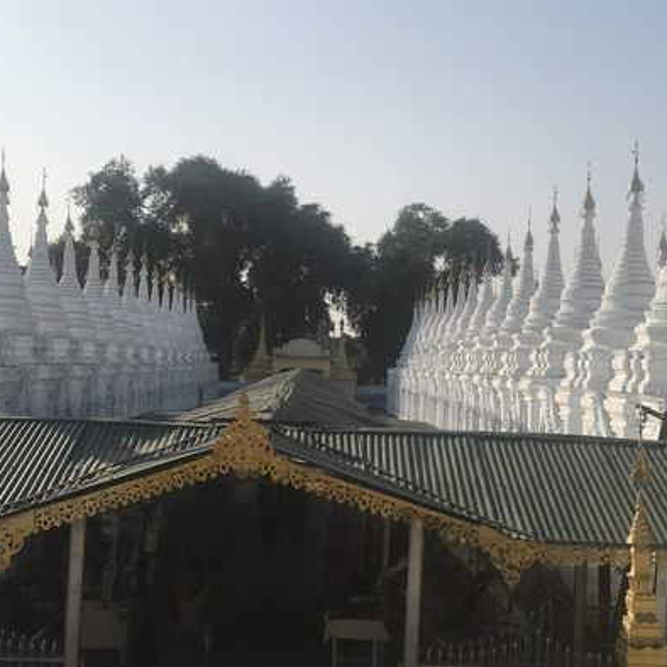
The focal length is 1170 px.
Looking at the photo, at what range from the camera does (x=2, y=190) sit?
3248 centimetres

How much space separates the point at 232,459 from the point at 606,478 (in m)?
4.22

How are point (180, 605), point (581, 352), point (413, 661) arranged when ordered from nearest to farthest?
point (413, 661)
point (180, 605)
point (581, 352)

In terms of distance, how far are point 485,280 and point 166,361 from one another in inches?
665

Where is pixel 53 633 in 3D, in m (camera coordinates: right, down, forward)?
(-3.49, 3.75, 14.45)

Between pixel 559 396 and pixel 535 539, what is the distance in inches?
635

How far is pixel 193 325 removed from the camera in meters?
74.0

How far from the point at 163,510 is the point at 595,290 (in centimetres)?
1416

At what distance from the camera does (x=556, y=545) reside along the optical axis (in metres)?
11.2

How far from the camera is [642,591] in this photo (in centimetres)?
1105

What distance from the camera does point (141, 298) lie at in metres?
56.4

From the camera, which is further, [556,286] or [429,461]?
[556,286]

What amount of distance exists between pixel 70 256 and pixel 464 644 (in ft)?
102

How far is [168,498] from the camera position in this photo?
21.6 m

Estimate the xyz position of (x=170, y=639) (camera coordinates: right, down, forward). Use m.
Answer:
(-2.21, 4.13, 15.67)

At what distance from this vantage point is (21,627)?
1456 cm

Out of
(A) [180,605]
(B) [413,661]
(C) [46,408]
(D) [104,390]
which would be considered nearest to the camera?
(B) [413,661]

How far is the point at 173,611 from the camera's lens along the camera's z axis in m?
16.3

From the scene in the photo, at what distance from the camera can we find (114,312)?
48.1 meters

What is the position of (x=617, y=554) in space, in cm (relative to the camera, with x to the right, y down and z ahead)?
(272, 212, 1126)

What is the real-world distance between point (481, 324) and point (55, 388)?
1917 centimetres

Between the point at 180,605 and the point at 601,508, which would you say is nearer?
the point at 601,508
